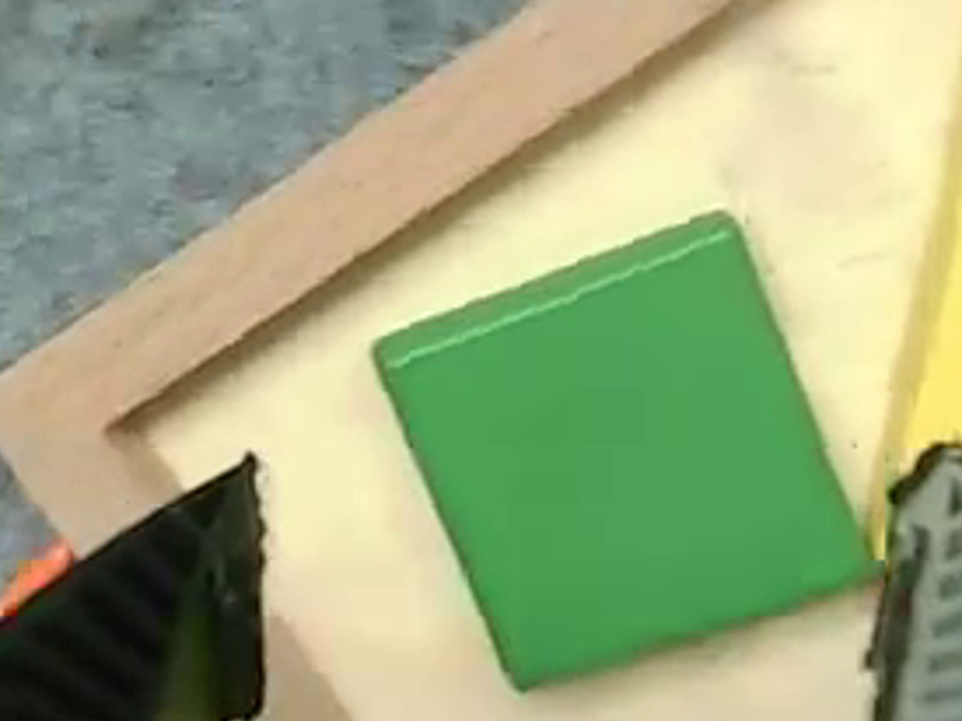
Prompt: Does a 80 mm opening suffice to grasp the flat green square across its width? Yes or no?
Response: yes

Prompt: depth from camera for the wooden tray
In millimetres, please.
Response: 135

